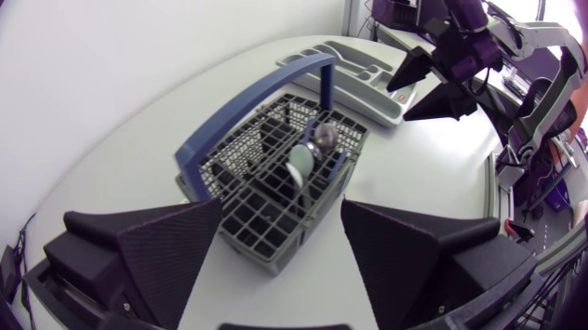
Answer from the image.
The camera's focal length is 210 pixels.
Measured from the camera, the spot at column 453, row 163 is 39.2cm away.
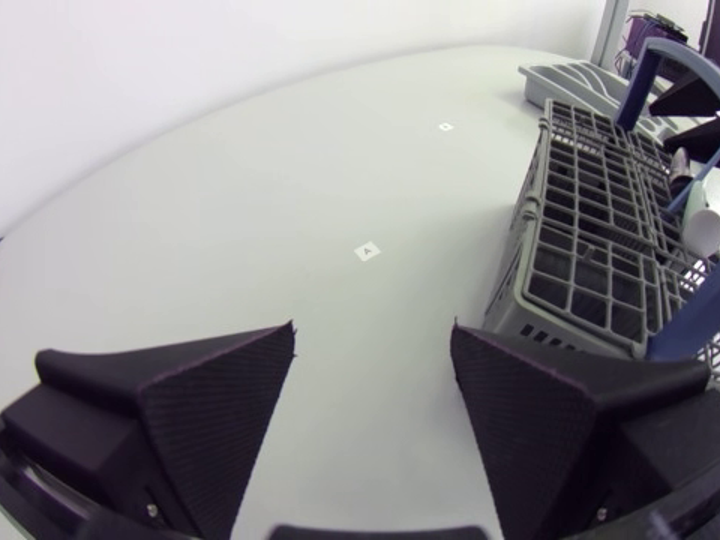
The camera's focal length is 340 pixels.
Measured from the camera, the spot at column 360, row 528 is 16.2cm away.
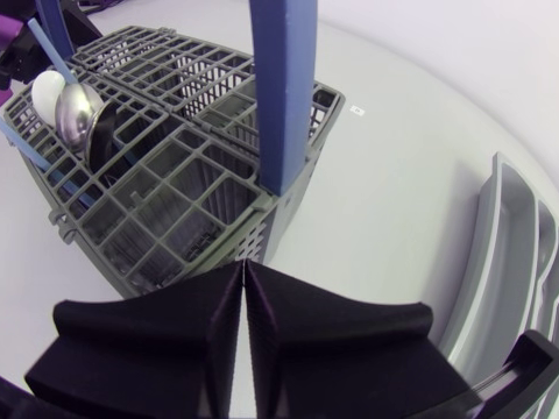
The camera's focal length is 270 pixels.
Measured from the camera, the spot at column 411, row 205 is 25.8cm away.
